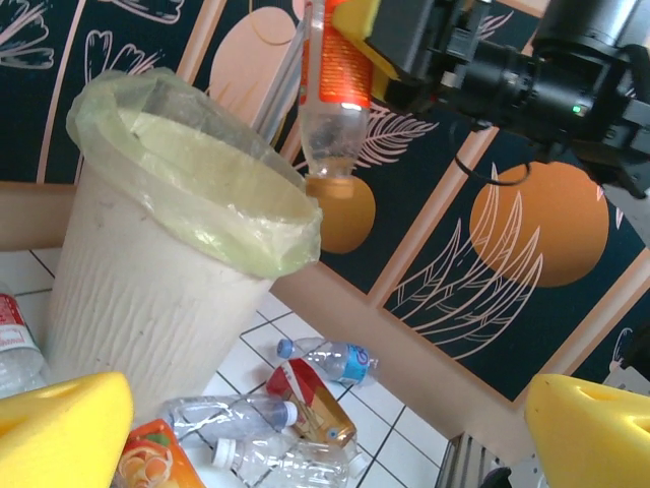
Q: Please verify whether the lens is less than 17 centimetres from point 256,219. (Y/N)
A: N
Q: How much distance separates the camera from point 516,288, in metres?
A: 0.754 metres
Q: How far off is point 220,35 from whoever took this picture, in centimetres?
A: 70.7 centimetres
